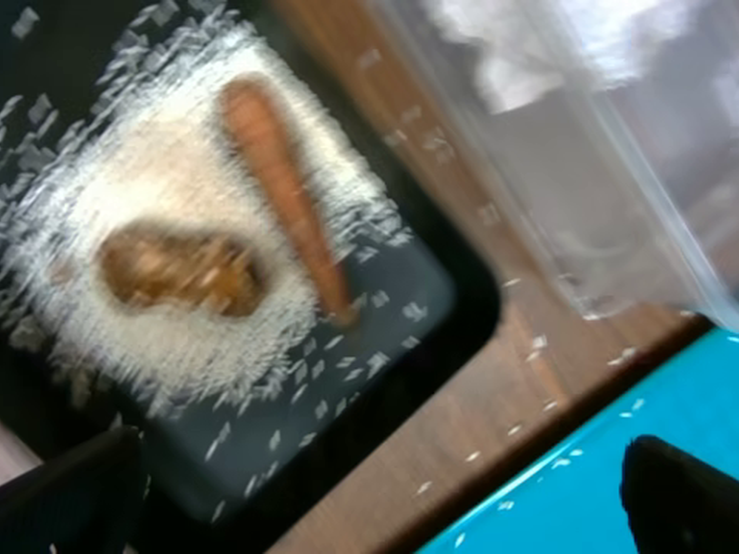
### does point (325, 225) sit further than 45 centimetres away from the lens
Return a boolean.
false

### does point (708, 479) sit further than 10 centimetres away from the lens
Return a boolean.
false

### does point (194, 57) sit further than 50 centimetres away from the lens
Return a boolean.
false

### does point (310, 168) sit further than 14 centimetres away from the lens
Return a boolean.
true

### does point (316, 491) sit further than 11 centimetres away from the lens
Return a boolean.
true

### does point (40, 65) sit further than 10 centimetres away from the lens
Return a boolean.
true

